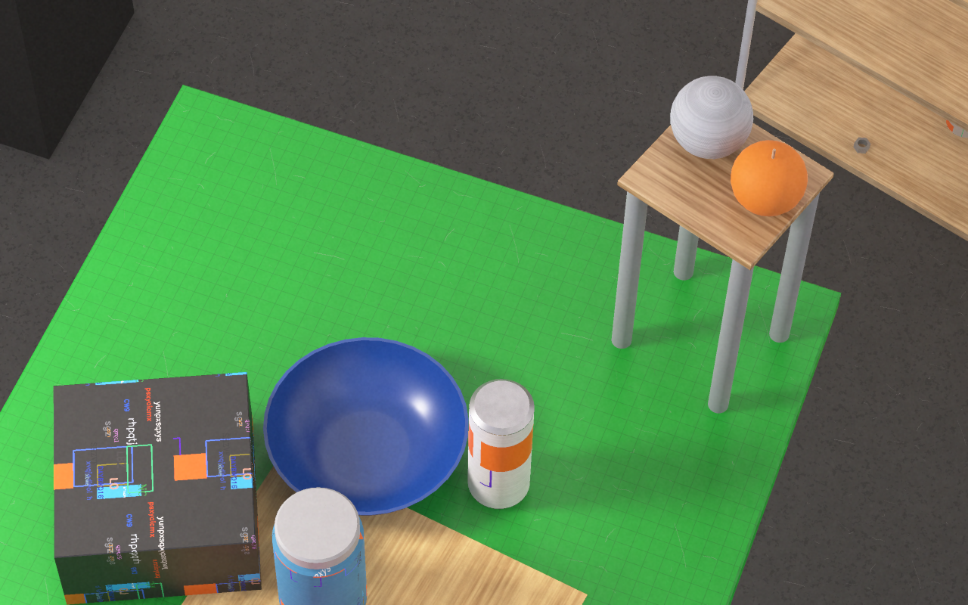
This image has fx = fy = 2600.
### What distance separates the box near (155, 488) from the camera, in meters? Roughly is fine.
~2.1 m

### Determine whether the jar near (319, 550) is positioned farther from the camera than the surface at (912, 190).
nope

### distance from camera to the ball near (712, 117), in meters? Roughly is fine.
~2.1 m

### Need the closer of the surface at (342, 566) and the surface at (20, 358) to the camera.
the surface at (342, 566)

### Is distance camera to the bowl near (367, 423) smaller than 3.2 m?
yep

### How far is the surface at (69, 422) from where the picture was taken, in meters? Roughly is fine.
~2.2 m

